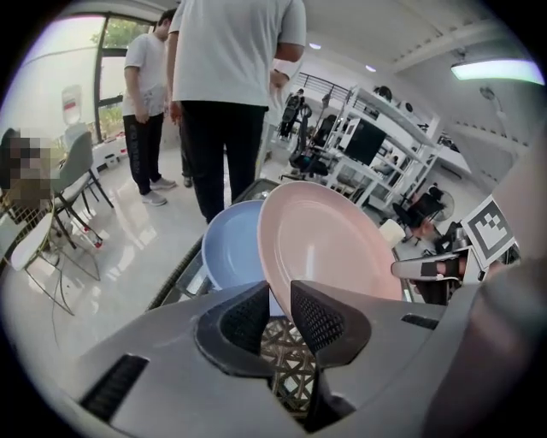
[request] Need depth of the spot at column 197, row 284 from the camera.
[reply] 7.2 inches
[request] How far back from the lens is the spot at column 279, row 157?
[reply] 110.9 inches
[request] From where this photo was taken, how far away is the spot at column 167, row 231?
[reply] 34.6 inches
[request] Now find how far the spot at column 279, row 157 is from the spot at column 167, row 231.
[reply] 103.9 inches
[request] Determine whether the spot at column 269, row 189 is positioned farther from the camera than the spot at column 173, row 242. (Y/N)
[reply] N
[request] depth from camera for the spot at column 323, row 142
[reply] 115.5 inches
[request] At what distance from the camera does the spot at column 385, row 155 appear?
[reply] 72.6 inches
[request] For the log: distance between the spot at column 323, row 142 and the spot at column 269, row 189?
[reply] 130.8 inches
